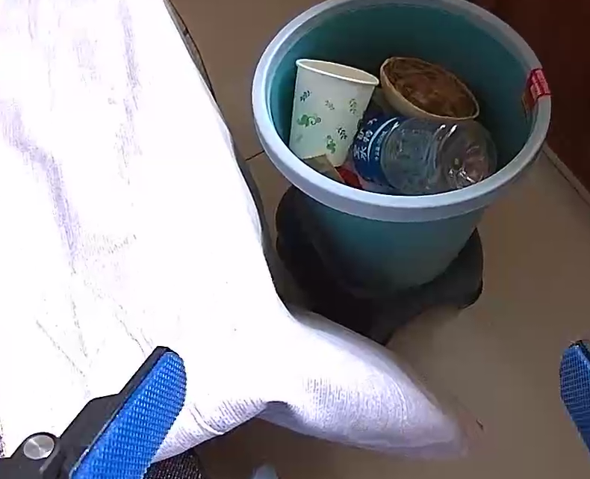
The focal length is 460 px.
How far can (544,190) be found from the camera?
696mm

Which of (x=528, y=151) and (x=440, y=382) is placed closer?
(x=528, y=151)

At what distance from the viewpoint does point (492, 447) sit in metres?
0.566

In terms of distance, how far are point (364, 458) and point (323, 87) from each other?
0.505 m

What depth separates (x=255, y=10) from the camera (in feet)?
3.297

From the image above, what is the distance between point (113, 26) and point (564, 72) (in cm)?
57.1

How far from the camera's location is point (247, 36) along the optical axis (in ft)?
3.181

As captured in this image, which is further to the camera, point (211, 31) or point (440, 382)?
point (211, 31)

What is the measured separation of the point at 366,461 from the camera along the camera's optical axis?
59.9 centimetres

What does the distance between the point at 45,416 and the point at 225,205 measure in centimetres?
15.3

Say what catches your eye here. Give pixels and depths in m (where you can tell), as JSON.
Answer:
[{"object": "teal bin", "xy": [402, 225]}, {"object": "paper cup", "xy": [328, 106], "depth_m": 0.358}]

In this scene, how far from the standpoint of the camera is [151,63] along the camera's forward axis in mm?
297

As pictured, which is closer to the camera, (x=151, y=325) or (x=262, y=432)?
(x=151, y=325)

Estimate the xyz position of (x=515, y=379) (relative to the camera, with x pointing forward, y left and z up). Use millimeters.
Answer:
(596, -316, -211)

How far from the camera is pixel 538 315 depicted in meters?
0.622

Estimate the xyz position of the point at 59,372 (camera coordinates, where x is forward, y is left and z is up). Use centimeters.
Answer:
(21.6, 12.8, -7.0)

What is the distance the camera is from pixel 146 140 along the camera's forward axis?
0.875ft

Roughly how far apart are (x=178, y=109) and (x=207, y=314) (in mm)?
133
